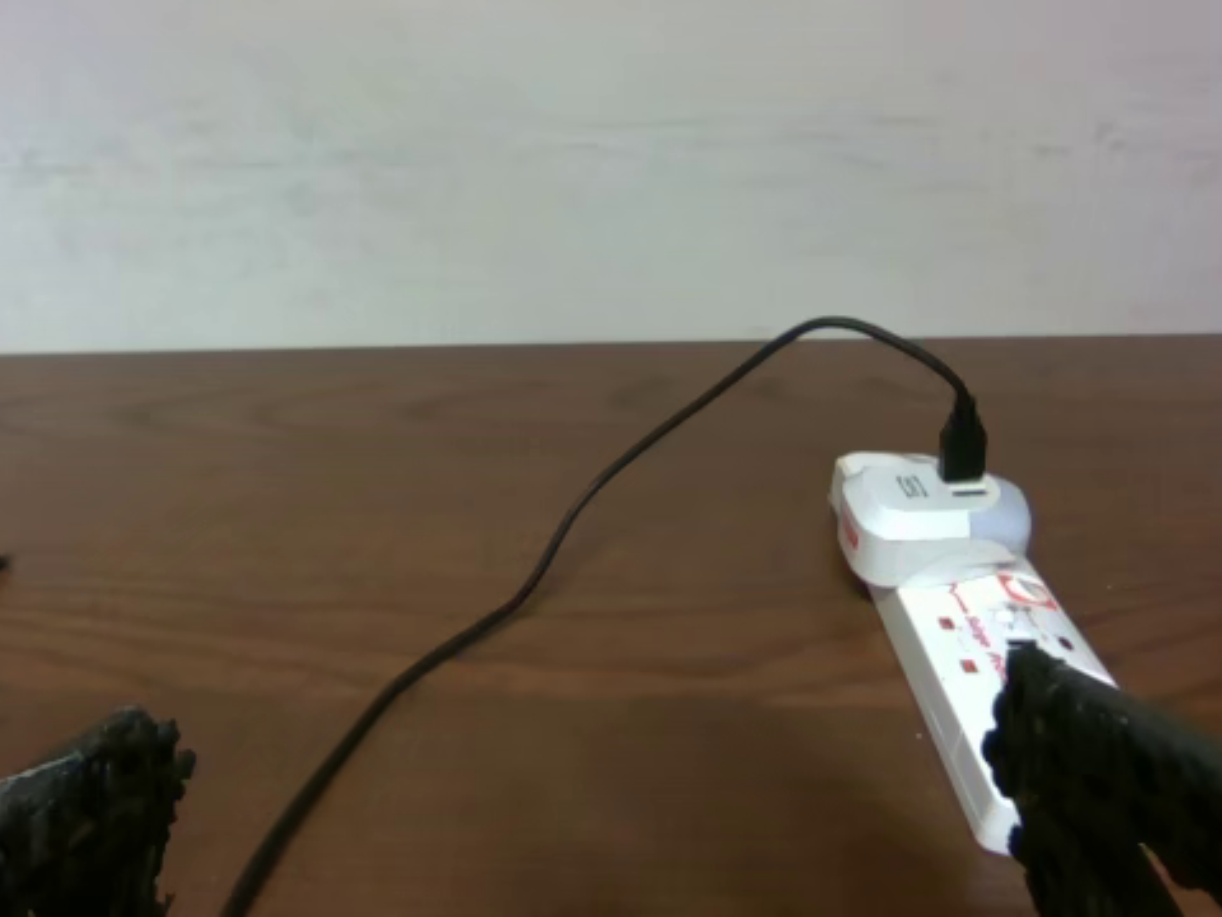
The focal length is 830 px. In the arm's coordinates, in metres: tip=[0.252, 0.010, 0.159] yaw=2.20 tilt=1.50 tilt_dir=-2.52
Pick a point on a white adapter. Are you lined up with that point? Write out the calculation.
White adapter: at (933, 533)
Where the gripper would land if lowered straight down: below the image
Offset right in the image ≈ 0.143 m
Offset up in the image ≈ 0.194 m
Image right, in the arm's axes = (cos(yaw), sin(yaw)) = (cos(2.20), sin(2.20)) = (-0.589, 0.808)
Image up, in the arm's axes = (-sin(yaw), cos(yaw)) = (-0.808, -0.589)
Move = offset right · image right + offset up · image up = 0.143 · (-0.589, 0.808) + 0.194 · (-0.808, -0.589) = (-0.241, 0.001) m
Target = tip + move = (0.252, 0.010) + (-0.241, 0.001) = (0.011, 0.011) m
Length of the move = √((-0.241)² + 0.001²) = 0.241 m
Lined up (within 0.02 m)? 0.241 ≥ 0.02, so no
